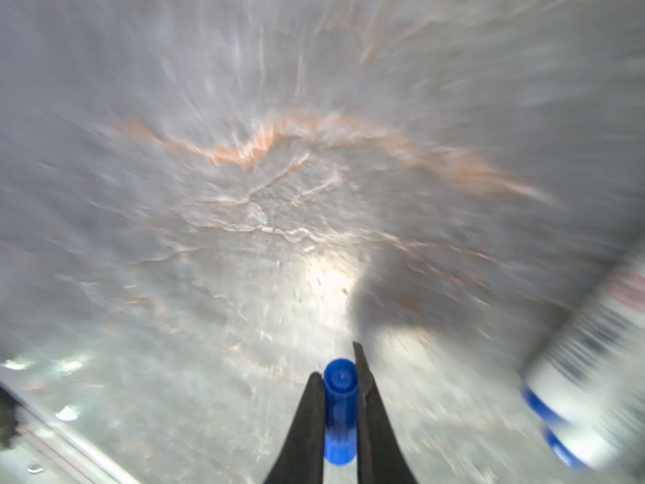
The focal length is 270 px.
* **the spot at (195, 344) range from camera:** 15.3 centimeters
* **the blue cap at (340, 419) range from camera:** 8.8 centimeters
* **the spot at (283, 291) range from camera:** 12.3 centimeters
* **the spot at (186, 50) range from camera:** 10.5 centimeters
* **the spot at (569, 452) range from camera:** 8.8 centimeters
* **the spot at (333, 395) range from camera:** 8.4 centimeters
